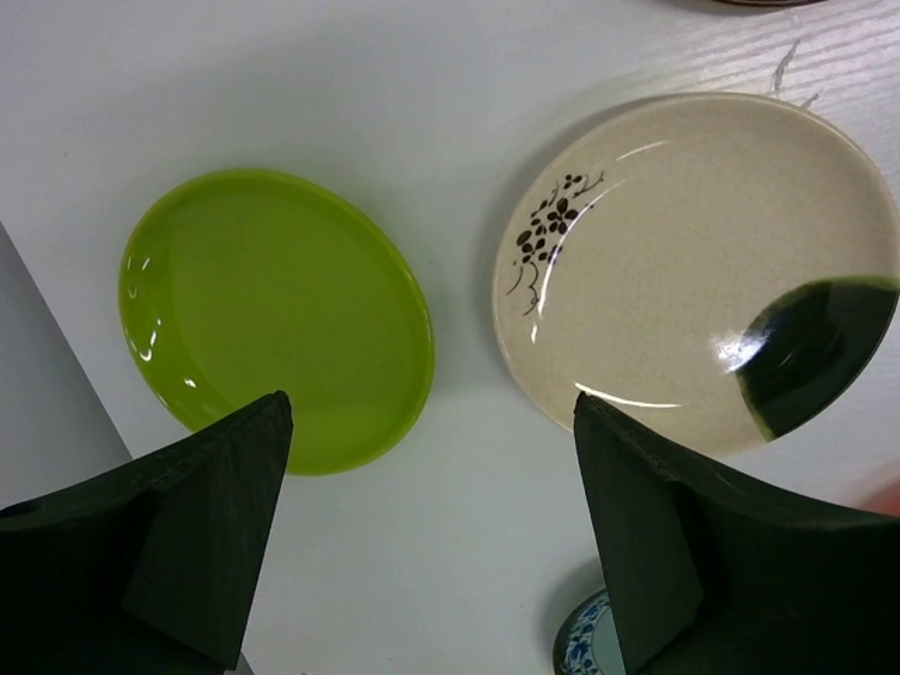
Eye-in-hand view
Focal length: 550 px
**Question:** Is it false that the lime green plate seen at (274, 331) sits right of the photo's centre?
**Answer:** yes

**Question:** If the lime green plate seen at (274, 331) were pushed directly toward the centre of the photo, which way would it move in the image, right or left?
**Answer:** right

**Question:** Would you be wrong to say the cream plate seen at (705, 267) is in neither the centre nor the left of the picture?
**Answer:** no

